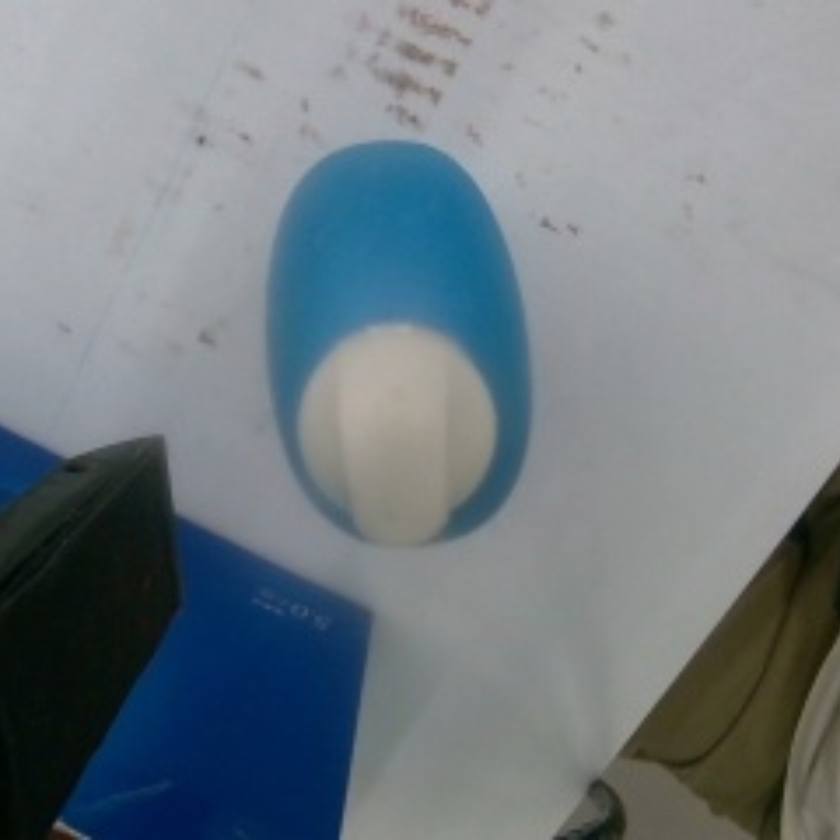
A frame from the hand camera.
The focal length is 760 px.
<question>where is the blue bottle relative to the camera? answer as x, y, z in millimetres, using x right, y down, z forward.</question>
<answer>(-5, -14, 125)</answer>
